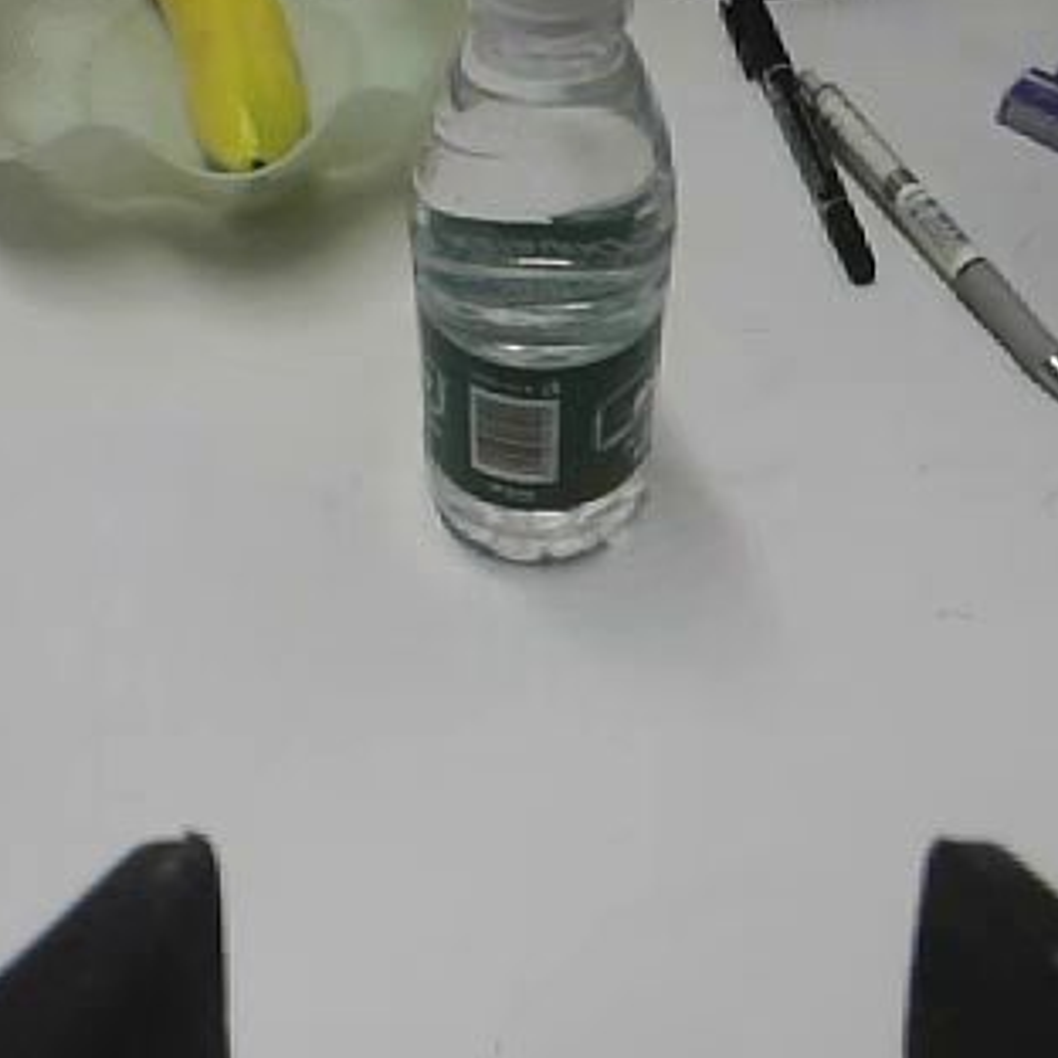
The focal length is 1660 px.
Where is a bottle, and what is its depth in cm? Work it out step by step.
Pixel: (544, 252)
Edge pixels: (415, 218), (676, 218)
Apparent size = 676 − 415 = 261 px
Physical size ≈ 5.6 cm
Depth = focal length × physical size ÷ apparent size = 1660 × 5.6 ÷ 261 = 35.6 cm
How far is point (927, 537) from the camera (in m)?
0.432
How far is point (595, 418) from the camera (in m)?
0.383
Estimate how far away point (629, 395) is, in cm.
38.4
